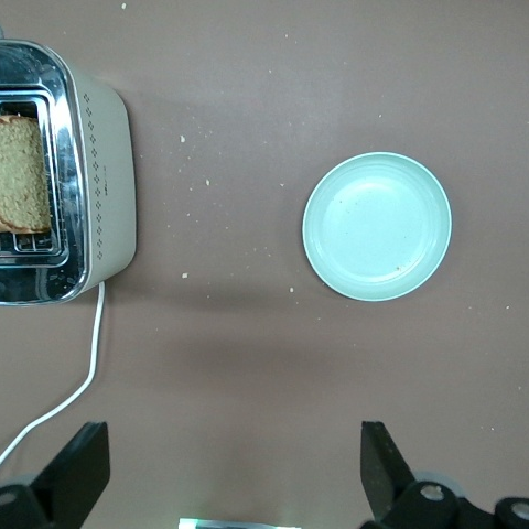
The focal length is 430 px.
the blue plate at x=376, y=228 est. width (inches): 7.7
deeper object, the blue plate at x=376, y=228 vs the bread slice at x=1, y=148: blue plate
distance between the blue plate at x=376, y=228 and the bread slice at x=1, y=148 (inches): 17.3
